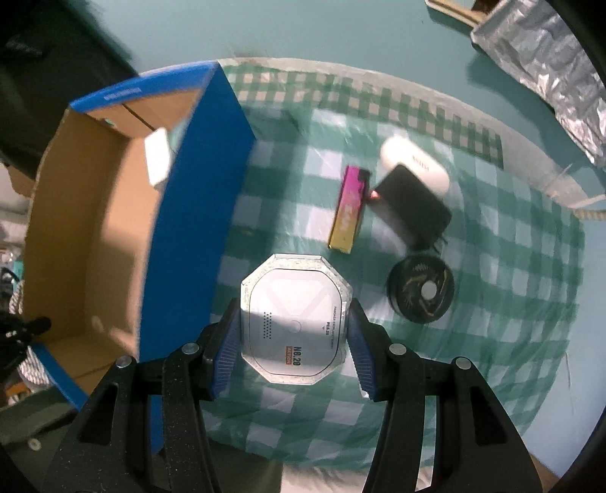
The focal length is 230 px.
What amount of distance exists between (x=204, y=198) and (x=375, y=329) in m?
0.136

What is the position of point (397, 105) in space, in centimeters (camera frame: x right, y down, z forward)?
(30.0, -40.4, 53.8)

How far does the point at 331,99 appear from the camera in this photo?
0.550 meters

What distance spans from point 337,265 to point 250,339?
0.117 metres

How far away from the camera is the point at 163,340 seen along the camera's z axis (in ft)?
0.424

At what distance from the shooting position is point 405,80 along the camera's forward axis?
0.499 metres

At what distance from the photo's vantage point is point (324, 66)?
1.786 feet

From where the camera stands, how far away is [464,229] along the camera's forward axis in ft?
0.627

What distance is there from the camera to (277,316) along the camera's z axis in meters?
0.106

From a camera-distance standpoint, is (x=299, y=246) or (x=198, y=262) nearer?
(x=198, y=262)

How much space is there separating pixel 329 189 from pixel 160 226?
150mm

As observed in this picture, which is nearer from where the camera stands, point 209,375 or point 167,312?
point 209,375

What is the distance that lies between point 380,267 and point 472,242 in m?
0.109

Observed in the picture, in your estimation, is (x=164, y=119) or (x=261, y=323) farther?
(x=164, y=119)

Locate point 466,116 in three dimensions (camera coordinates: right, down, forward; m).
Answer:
(0.542, -0.401, 0.497)

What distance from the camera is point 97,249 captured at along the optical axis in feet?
0.764

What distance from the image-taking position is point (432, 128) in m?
0.531

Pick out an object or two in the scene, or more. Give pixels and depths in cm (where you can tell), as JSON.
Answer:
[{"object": "black round fan", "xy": [420, 288], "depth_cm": 16.7}, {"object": "green checked tablecloth", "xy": [492, 303]}, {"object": "silver octagonal case", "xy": [295, 318], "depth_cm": 10.5}, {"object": "white oval case", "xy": [414, 162], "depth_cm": 17.8}, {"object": "black charger", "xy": [412, 206], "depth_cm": 16.2}, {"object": "box", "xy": [189, 212], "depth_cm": 13.9}]
